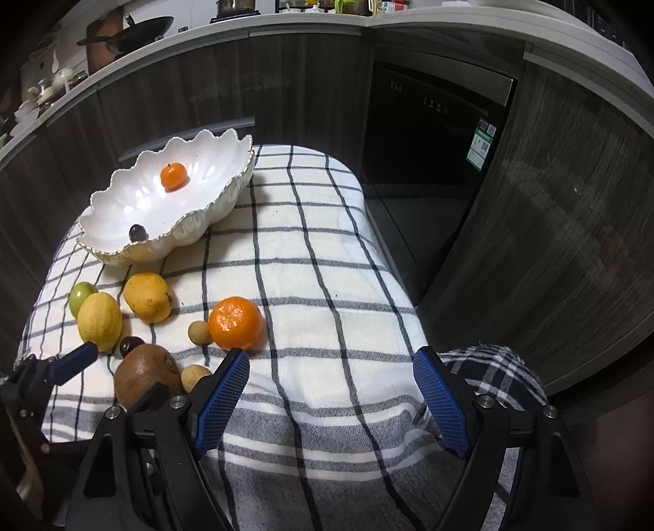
Which is nearest the camera out of the point at column 254, row 450 and the point at column 480, row 137?
Answer:
The point at column 254, row 450
Compare the depth of the point at column 294, row 251 and the point at column 462, row 327; which is closer to the camera?
Answer:
The point at column 294, row 251
Distance of the point at column 254, row 450 relative to the point at column 457, row 90?
Answer:
57.0 cm
Estimate depth: the point at column 424, row 340.
Answer:
21.5 cm
Distance, the point at column 462, row 327 to the point at column 424, row 340?
Answer:
30.6 cm
What distance is there between the point at column 480, row 137 and the point at column 181, row 236?
Answer:
44.2 cm
Report the depth value at the point at column 457, row 90.
Answer:
31.2 cm
Compute the depth of the point at column 181, row 236 in camera coordinates.
Answer:
21.8 cm
